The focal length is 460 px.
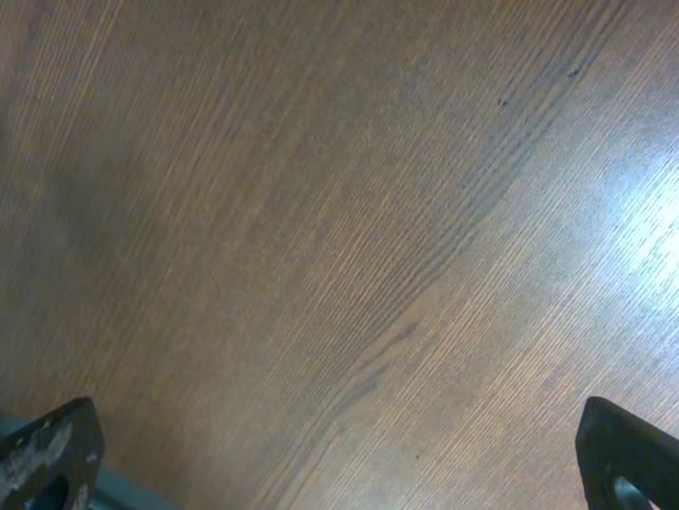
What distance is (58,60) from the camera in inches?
12.19

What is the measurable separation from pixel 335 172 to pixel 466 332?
0.142 meters

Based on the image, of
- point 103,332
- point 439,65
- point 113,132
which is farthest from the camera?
point 103,332

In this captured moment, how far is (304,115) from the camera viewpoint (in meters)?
0.301

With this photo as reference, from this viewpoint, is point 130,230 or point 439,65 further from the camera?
point 130,230

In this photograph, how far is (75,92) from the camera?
31.3 centimetres

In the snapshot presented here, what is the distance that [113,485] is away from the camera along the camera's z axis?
1.201ft

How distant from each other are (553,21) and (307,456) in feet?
1.125

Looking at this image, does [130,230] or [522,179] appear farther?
[130,230]

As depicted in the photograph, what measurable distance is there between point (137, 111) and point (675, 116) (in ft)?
1.138

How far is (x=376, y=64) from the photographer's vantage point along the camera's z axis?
0.953 feet

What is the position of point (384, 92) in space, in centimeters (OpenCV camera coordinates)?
(2.9, -10.4, 29.4)

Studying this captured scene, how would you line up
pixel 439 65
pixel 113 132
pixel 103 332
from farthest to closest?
1. pixel 103 332
2. pixel 113 132
3. pixel 439 65

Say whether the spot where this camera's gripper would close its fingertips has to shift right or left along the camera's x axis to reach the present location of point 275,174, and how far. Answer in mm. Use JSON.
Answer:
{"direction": "left", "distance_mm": 44}

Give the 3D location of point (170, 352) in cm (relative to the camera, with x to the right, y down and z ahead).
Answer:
(-12.7, 7.3, 34.5)

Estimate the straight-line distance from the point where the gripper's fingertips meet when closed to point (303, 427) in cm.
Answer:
27.0

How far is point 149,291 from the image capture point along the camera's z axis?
0.337 m

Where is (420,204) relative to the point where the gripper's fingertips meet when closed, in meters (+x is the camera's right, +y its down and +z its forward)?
(0.054, -0.068, 0.210)

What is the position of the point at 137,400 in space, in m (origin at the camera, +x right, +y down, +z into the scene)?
(-0.156, 0.112, 0.356)

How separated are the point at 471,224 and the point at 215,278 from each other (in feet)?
0.598

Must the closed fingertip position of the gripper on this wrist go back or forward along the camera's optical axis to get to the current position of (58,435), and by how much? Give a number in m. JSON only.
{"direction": "back", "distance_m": 0.019}

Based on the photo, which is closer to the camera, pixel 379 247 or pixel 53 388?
pixel 379 247

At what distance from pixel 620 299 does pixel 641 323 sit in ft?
0.076

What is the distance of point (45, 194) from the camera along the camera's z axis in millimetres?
330

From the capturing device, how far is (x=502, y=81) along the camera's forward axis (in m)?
0.285

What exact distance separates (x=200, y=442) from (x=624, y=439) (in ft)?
1.122

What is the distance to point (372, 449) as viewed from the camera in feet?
1.131
